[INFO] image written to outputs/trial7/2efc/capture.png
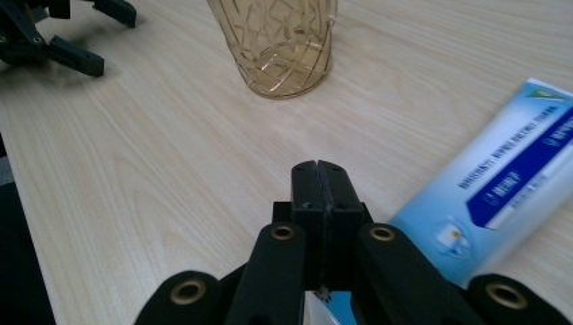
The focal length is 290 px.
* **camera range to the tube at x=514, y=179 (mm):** 125
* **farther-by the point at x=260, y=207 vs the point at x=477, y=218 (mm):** 57
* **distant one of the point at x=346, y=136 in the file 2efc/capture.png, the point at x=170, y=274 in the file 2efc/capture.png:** point at x=346, y=136 in the file 2efc/capture.png
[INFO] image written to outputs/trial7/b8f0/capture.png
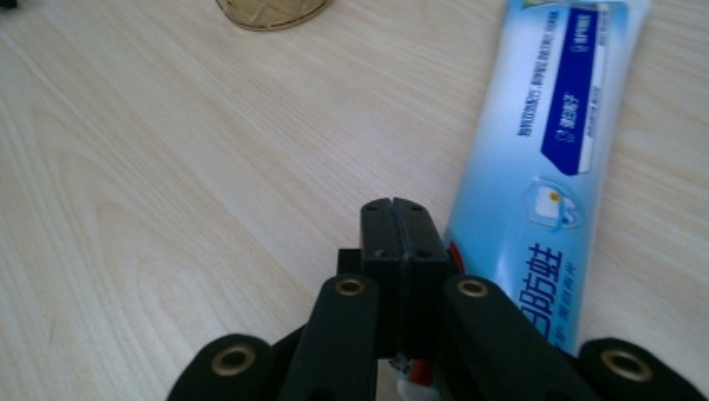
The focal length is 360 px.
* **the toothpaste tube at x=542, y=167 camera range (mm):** 114
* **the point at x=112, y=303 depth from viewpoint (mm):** 135
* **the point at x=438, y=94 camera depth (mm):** 161
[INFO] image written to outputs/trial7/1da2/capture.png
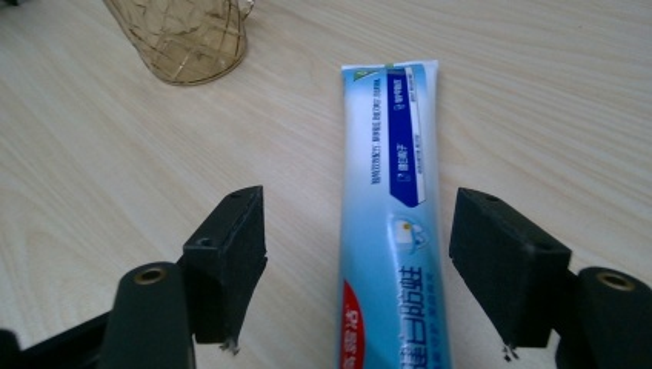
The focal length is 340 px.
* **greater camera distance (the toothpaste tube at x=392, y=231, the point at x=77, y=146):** point at x=77, y=146
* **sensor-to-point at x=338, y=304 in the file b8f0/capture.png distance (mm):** 65
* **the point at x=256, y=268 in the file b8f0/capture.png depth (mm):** 134
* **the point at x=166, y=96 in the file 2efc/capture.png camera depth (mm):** 247
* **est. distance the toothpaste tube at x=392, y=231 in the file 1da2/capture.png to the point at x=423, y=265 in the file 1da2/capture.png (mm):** 17
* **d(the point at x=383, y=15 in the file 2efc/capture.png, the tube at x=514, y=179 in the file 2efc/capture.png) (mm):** 183
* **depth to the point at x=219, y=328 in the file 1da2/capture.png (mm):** 72
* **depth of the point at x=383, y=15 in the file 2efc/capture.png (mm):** 250
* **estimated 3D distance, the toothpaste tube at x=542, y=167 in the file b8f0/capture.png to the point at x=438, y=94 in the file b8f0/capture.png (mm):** 63
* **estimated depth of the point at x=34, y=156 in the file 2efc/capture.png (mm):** 239
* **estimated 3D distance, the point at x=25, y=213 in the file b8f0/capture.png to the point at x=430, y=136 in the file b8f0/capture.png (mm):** 180
